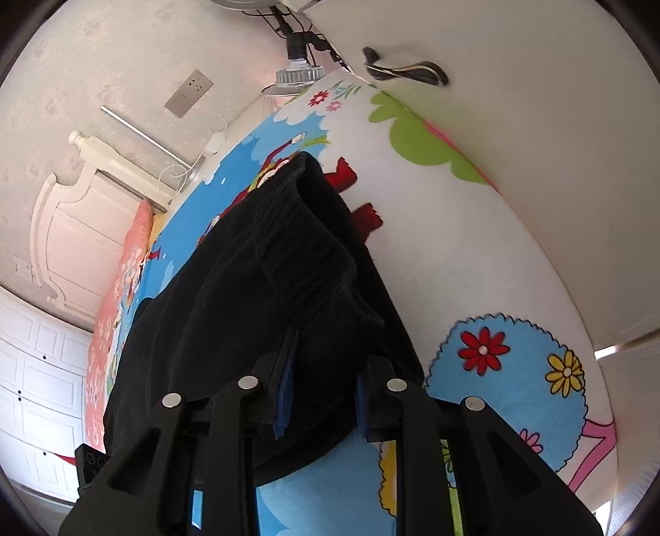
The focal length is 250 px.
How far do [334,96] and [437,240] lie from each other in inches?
11.05

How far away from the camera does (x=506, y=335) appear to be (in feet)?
0.331

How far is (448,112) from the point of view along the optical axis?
0.127 metres

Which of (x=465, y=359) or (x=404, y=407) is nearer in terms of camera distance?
(x=404, y=407)

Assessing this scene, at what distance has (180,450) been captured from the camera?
0.048 m

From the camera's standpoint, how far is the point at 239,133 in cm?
59.1

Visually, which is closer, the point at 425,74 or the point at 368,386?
the point at 368,386

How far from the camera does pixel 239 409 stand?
0.064 metres

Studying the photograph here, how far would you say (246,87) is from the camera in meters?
0.650

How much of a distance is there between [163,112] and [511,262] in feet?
3.339

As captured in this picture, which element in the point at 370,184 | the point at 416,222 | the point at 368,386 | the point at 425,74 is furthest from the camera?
the point at 370,184

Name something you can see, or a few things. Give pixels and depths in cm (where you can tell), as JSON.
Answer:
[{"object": "pink pillow", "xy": [120, 289], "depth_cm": 77.4}, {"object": "ribbed waistband", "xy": [305, 248]}, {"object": "dark handle", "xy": [404, 70], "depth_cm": 11.5}, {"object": "sheet", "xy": [495, 289], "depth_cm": 11.2}, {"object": "white headboard", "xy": [83, 194]}]

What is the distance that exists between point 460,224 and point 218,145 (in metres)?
0.747

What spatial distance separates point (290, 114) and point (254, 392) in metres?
0.401

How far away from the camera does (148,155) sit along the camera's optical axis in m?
0.717

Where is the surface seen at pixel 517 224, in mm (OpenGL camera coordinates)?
(106, 29, -115)

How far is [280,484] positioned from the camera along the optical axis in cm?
12.9

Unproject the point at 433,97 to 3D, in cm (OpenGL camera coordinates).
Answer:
(6.8, 11.9, -13.1)
